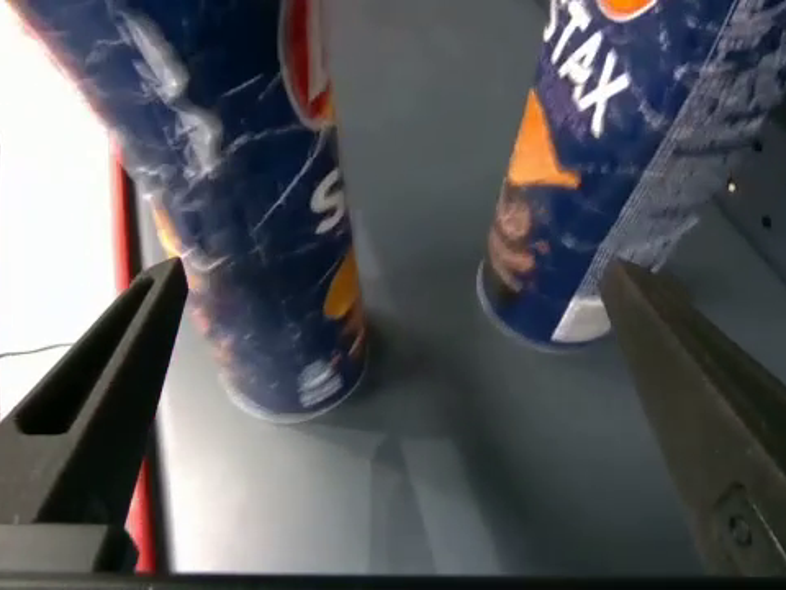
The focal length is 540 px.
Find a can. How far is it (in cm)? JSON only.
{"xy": [667, 72], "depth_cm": 11.6}
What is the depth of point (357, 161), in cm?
30.9
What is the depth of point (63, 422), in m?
0.085
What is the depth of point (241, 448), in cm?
22.2
